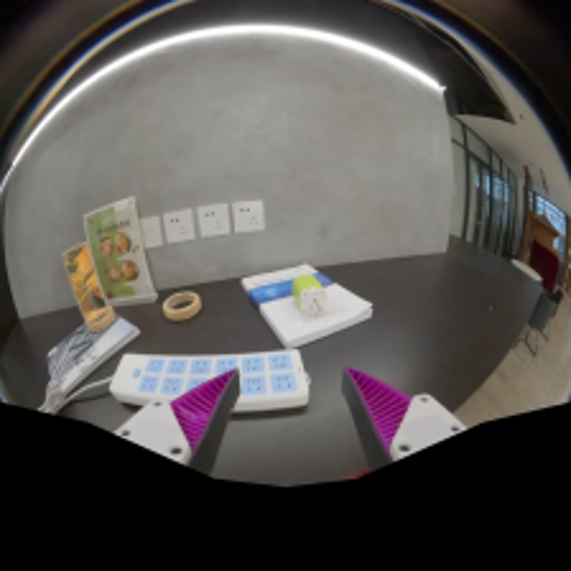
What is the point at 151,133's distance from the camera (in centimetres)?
42.8

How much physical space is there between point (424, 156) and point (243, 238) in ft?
2.645

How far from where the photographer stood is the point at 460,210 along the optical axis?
111.03 inches

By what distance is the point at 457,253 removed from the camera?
88.2 cm

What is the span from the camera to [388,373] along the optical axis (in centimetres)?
32.9

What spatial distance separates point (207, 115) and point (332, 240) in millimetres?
563

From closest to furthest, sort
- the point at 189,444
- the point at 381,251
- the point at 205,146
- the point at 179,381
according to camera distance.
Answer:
the point at 189,444 → the point at 179,381 → the point at 205,146 → the point at 381,251

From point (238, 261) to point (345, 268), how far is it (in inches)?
13.76

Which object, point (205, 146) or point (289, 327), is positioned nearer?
point (289, 327)

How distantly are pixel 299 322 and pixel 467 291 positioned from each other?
0.584m

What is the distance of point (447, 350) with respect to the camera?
35.1 cm

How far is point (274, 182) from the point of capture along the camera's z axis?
59.6 centimetres

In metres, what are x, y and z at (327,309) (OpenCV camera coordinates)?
(0.091, 0.054, 0.480)

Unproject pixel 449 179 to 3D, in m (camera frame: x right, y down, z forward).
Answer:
(0.783, -0.503, 0.748)

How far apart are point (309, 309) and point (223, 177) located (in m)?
0.426

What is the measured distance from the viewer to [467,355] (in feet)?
1.058

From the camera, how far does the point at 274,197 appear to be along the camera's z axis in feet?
2.015

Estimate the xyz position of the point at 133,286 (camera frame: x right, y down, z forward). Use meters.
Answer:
(-0.453, 0.005, 0.551)

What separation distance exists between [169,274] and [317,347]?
494mm

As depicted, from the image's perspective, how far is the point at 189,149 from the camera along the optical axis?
48.8 cm

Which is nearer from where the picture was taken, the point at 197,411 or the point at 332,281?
the point at 197,411

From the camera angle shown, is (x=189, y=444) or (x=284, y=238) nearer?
(x=189, y=444)

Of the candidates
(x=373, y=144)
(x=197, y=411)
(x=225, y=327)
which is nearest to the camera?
(x=197, y=411)
